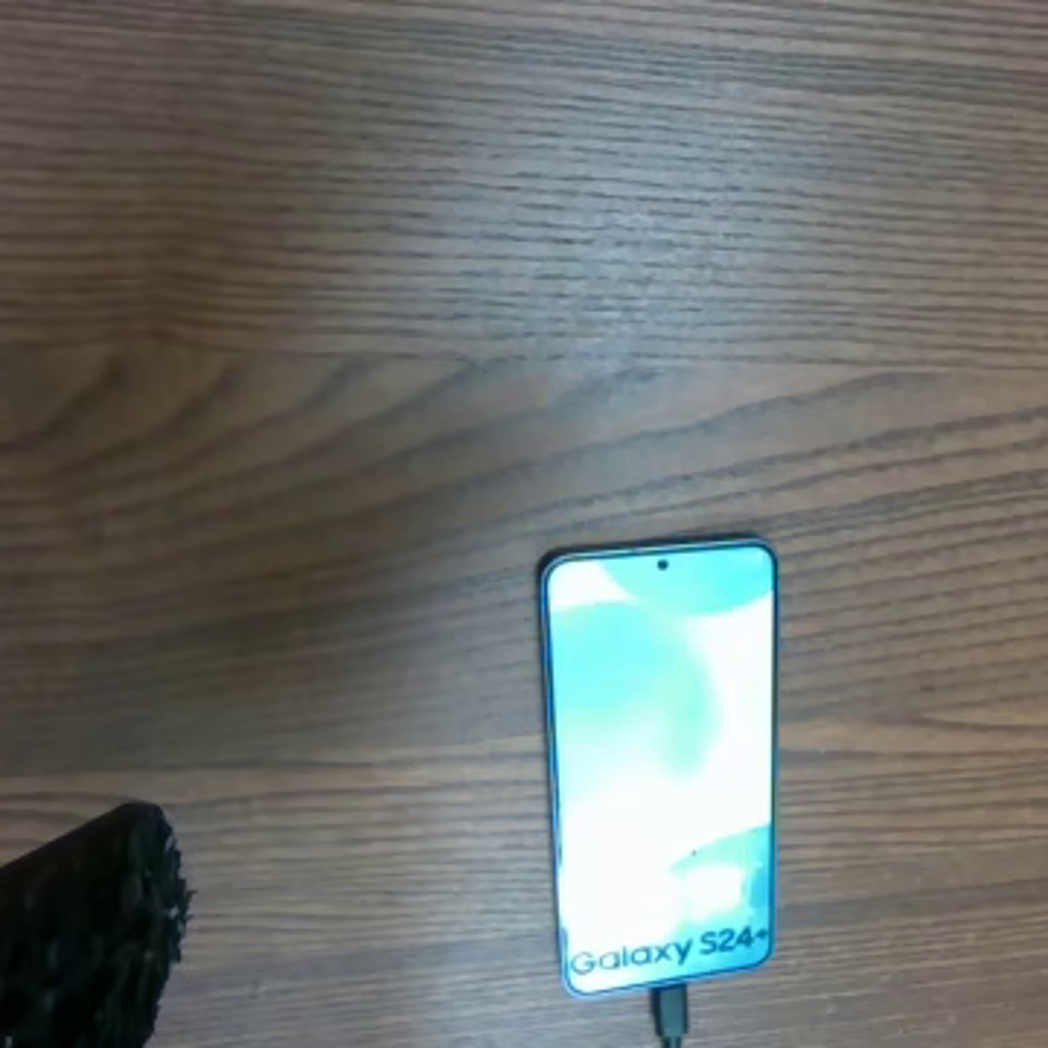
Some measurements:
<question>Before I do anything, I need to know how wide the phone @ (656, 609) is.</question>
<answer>Width-wise, the phone @ (656, 609) comes in at 0.075 m.</answer>
